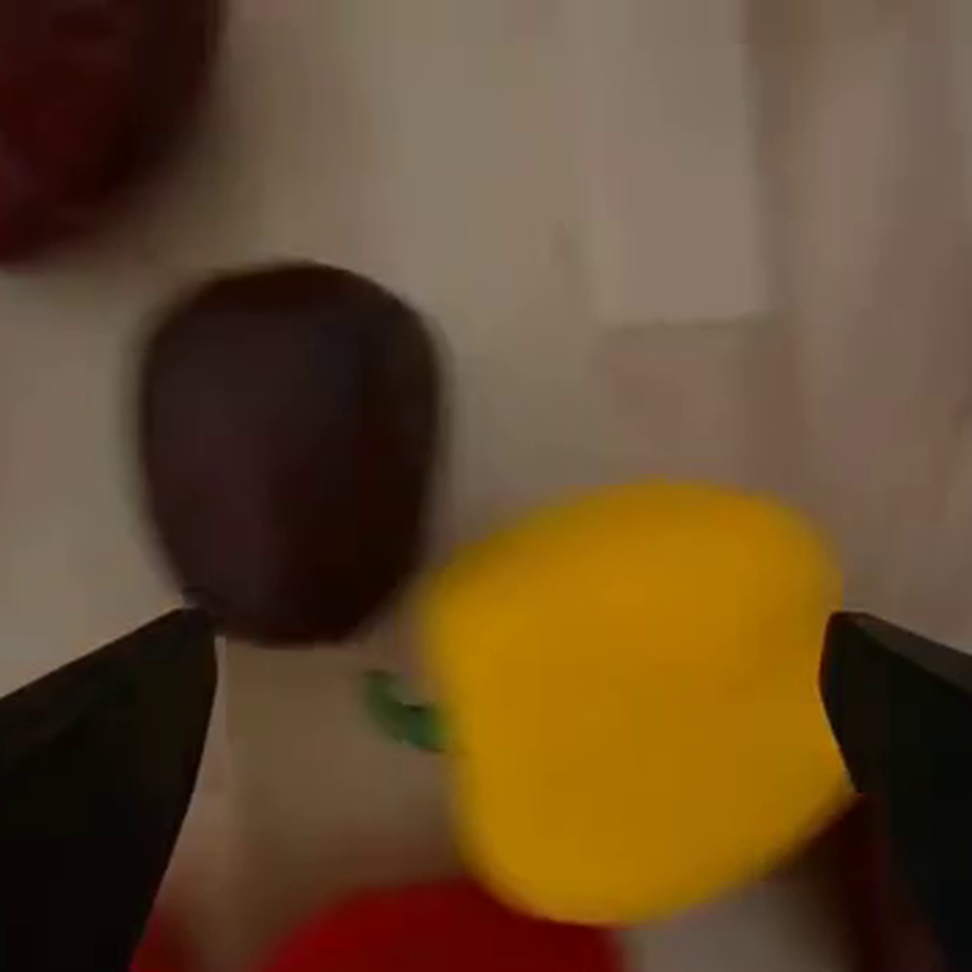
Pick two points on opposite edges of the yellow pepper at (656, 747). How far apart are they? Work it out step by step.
Actual span ≈ 7.6 cm
Edge pixels: (597, 490), (693, 903)
Span in pixels = √((693 - 597)² + (903 - 490)²) = 424 px
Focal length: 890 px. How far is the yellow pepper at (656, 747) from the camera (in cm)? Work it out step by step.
Distance from the camera = focal length · actual span / span in pixels = 890 · 7.6 / 424 = 16.0 cm
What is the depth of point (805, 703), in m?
0.159
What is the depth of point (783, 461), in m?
0.228
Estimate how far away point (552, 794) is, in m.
0.154
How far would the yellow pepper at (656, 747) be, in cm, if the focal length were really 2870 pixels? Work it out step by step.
Distance from the camera = focal length · actual span / span in pixels = 2870 · 7.6 / 424 = 51.4 cm
